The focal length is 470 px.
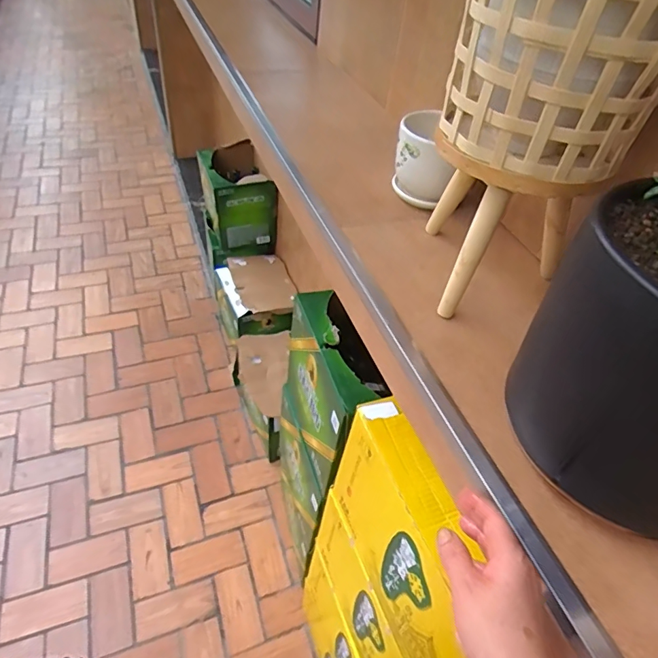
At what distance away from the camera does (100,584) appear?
1.17m

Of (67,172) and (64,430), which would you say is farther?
(67,172)

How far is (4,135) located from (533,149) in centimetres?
190.5

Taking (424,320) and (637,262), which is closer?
(637,262)

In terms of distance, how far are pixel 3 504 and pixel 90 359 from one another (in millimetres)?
529

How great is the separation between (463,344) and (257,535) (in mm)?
1069

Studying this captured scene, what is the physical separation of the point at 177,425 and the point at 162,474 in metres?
0.17

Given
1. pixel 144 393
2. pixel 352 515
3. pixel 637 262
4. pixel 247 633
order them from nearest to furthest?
pixel 637 262 < pixel 352 515 < pixel 247 633 < pixel 144 393

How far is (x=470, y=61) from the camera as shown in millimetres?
386

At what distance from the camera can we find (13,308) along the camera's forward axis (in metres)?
1.55

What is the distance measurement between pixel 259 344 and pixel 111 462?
0.55m

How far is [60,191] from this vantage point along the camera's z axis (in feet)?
6.20

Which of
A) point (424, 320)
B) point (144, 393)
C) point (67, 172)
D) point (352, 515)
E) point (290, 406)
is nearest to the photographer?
point (424, 320)

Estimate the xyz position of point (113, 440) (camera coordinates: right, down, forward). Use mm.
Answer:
(-650, 337, 1423)

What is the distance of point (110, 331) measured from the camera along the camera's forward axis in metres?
1.72

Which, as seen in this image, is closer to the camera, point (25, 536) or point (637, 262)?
point (637, 262)

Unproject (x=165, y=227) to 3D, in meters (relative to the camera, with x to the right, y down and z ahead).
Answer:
(-0.738, -0.459, 2.134)

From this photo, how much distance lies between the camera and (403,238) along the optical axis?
0.63 m

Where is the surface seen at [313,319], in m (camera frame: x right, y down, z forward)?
(-0.029, -0.018, 0.859)

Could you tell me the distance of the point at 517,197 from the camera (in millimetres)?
618

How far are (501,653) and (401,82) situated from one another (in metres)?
0.81

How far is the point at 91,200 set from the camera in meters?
2.03

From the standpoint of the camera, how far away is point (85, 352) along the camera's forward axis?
1620 millimetres
